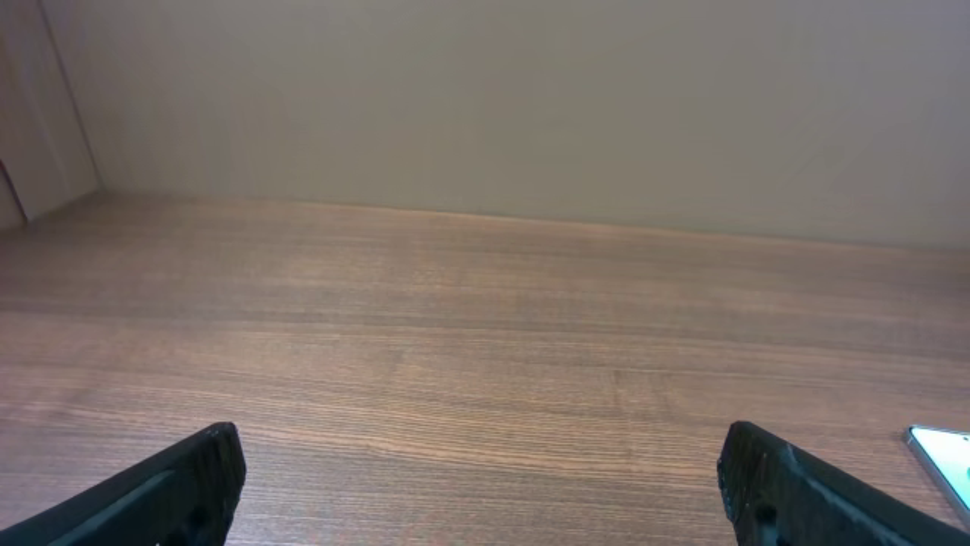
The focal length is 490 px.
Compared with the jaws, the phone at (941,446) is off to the right.
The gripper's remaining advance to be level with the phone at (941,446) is 17.3 cm.
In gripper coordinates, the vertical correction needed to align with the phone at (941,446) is 17.6 cm down.
